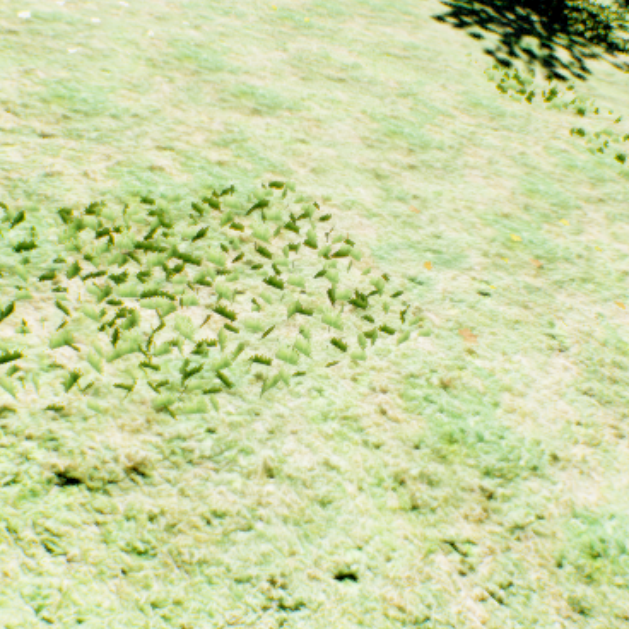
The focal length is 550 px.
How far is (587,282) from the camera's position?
3.77m

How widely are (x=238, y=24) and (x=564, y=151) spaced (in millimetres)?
3570

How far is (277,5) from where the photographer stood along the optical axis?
20.9 ft

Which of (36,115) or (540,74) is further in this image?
(540,74)

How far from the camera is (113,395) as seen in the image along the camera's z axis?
2.28m

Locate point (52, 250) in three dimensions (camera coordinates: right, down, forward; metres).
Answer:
(-1.34, -0.33, 2.76)

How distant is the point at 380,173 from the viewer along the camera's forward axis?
4138mm

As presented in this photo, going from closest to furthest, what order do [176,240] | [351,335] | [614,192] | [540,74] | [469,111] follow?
[351,335], [176,240], [614,192], [469,111], [540,74]

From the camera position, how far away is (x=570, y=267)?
3.86 m

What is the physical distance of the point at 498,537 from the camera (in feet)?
7.46

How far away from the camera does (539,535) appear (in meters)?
2.32

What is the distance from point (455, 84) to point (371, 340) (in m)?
4.27

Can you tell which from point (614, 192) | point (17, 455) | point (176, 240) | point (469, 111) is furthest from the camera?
point (469, 111)

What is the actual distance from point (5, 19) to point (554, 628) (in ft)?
18.0

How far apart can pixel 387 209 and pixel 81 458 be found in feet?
8.42

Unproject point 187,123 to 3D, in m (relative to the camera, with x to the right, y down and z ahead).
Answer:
(-0.94, -1.41, 3.96)

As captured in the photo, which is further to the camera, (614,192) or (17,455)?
(614,192)

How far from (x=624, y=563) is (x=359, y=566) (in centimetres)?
117

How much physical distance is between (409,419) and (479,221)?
2.00m

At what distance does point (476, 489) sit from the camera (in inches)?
94.6

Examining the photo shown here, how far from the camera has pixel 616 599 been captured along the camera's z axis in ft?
7.26

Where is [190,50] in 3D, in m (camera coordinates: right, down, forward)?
(-1.13, -2.41, 4.88)

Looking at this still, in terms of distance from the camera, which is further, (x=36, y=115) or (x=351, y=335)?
(x=36, y=115)
